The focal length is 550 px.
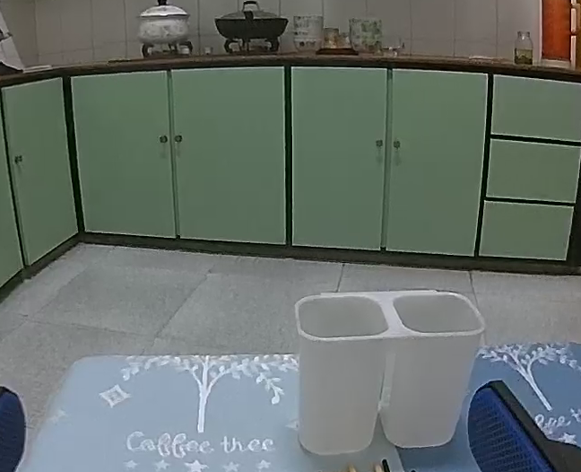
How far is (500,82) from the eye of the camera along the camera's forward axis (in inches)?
71.32

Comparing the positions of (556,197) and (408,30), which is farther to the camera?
(408,30)

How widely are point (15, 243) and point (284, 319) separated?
102.6cm

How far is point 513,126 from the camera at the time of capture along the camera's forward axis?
185.6cm

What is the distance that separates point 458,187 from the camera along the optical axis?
6.484ft

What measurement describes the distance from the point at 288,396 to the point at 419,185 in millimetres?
1584

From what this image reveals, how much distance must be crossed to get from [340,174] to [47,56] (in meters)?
1.767

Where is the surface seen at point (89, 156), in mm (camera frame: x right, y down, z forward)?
(-855, -339, 2220)

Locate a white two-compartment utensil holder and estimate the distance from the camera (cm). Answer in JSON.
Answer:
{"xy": [386, 369], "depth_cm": 42.8}

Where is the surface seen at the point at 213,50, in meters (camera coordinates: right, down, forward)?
(-0.355, -0.879, 2.492)

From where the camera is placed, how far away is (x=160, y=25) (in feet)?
7.109

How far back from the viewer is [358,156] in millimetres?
2012

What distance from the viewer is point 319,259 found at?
7.165 ft

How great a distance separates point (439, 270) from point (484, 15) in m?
1.160

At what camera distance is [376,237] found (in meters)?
2.107

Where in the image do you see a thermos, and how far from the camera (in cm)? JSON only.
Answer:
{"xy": [555, 21], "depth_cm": 181.5}

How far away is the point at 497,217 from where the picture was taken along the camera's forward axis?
1.985 m

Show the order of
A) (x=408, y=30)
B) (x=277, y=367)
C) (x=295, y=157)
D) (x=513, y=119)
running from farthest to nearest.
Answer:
1. (x=408, y=30)
2. (x=295, y=157)
3. (x=513, y=119)
4. (x=277, y=367)

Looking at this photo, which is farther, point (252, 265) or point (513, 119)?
point (252, 265)
